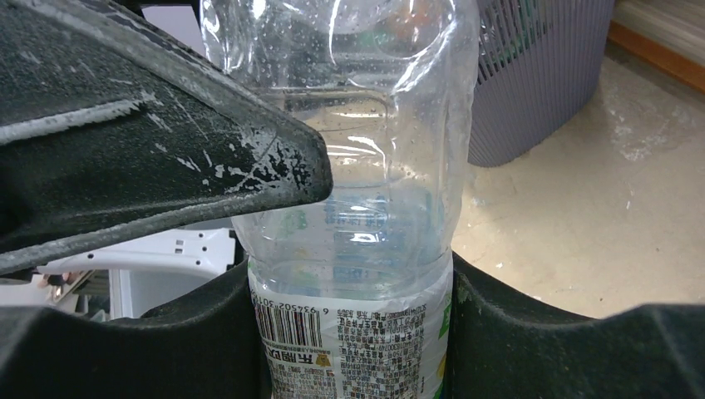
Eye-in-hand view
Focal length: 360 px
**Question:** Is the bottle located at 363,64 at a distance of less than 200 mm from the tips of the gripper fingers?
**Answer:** yes

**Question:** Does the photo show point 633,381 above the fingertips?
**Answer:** no

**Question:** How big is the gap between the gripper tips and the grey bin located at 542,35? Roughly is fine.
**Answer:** 0.24 m

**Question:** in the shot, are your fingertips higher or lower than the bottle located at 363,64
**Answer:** lower

